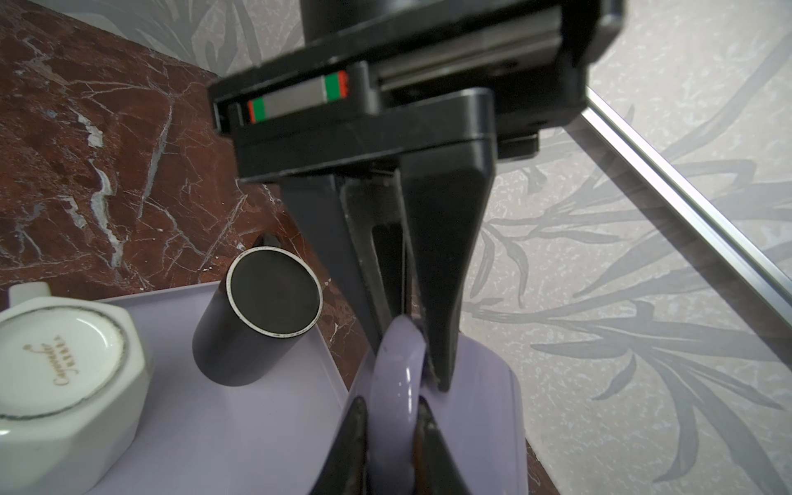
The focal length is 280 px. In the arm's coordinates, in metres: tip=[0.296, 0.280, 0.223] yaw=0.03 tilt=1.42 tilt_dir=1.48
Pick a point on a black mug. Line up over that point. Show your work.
Black mug: at (262, 312)
Going straight down, the gripper lands at: (388, 408)
Gap right in the picture ≈ -0.036 m
Gap up in the picture ≈ 0.094 m
Picture right, in the arm's axes = (cos(yaw), sin(yaw)) = (cos(0.03), sin(0.03)) = (1.000, 0.030)
Picture up, in the arm's axes = (-sin(yaw), cos(yaw)) = (-0.030, 1.000)
Move = gap right × picture right + gap up × picture up = -0.036 × (1.000, 0.030) + 0.094 × (-0.030, 1.000) = (-0.039, 0.093) m
Goal = tip + move = (0.296, 0.280) + (-0.039, 0.093) = (0.257, 0.373) m
Length of the move = √((-0.039)² + 0.093²) = 0.101 m
Lined up before moving (within 0.02 m)? 0.101 ≥ 0.02, so no
